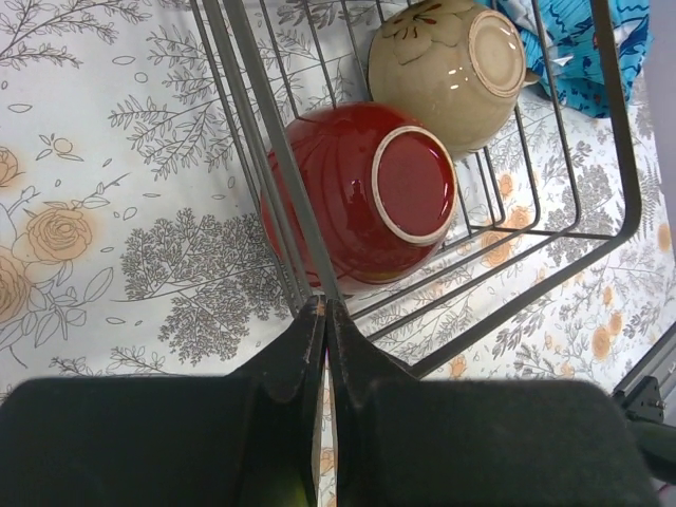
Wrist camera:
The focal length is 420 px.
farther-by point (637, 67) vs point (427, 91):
7.7 inches
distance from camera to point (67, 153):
8.1 inches
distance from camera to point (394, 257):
8.2 inches
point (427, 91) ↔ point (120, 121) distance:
6.9 inches
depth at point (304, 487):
2.9 inches
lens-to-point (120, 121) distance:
8.6 inches
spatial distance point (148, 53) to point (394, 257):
6.8 inches
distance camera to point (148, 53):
8.9 inches
